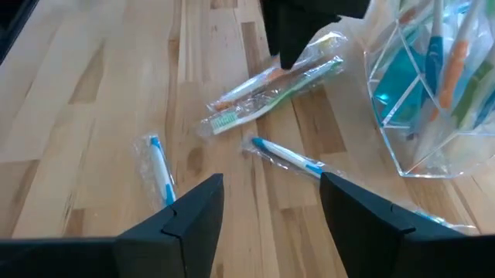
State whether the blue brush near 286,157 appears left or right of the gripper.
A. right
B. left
A.
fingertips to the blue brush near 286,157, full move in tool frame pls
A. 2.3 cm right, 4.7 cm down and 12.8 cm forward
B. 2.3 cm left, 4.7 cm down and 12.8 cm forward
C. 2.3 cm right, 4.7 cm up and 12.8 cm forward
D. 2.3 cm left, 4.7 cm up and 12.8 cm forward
A.
